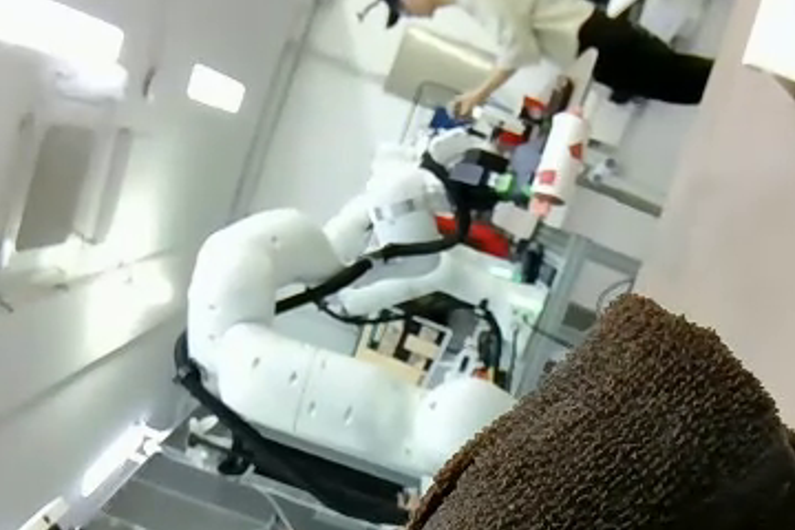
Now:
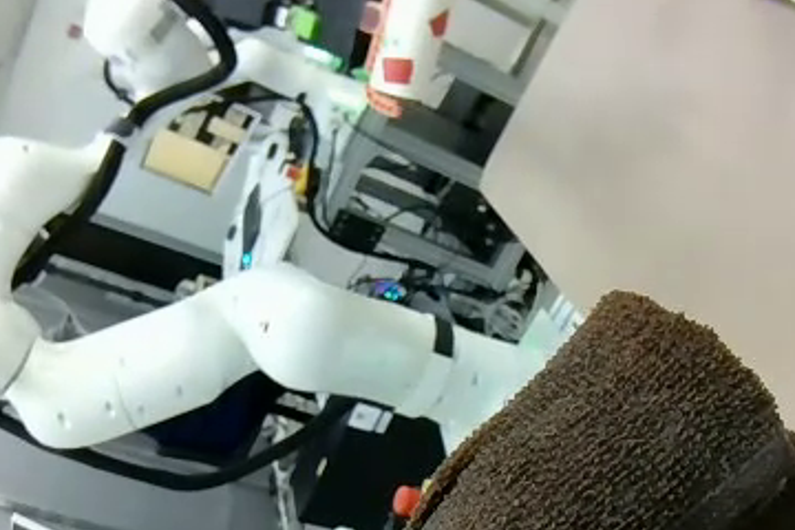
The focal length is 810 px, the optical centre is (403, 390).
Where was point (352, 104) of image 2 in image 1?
[529, 306]
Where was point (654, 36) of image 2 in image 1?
[737, 161]
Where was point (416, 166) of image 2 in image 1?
hidden
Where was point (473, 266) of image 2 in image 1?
hidden
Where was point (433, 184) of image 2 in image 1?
hidden
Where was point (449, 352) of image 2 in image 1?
hidden
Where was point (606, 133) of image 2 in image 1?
[707, 248]
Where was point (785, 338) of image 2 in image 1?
out of view
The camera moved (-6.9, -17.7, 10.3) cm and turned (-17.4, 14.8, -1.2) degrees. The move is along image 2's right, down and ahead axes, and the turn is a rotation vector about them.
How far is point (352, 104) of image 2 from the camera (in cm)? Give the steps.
Match in image 1: (529, 306)
Lens distortion: too large to triangulate
Estimated depth: about 211.2 cm
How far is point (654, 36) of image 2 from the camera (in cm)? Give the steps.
Match in image 1: (737, 161)
Lens distortion: too large to triangulate
Estimated depth: about 72.9 cm
